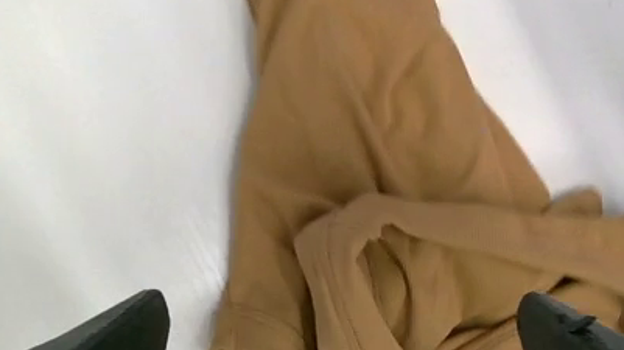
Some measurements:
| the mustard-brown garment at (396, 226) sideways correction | Right by 0.9 inches. |
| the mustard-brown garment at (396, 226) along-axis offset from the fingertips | 5.5 inches. |
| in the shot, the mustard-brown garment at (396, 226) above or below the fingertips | Above. |
